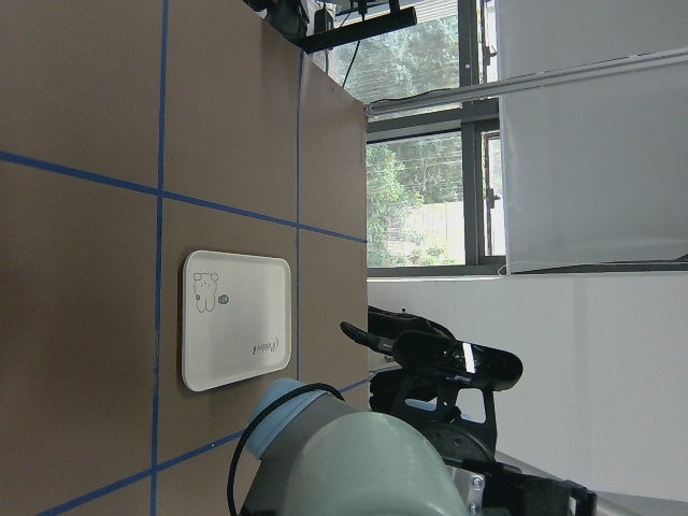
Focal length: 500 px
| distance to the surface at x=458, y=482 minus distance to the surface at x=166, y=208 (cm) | -47.2 |
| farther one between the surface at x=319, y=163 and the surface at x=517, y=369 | surface at x=319, y=163 |
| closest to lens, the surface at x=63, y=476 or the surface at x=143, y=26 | surface at x=63, y=476 |
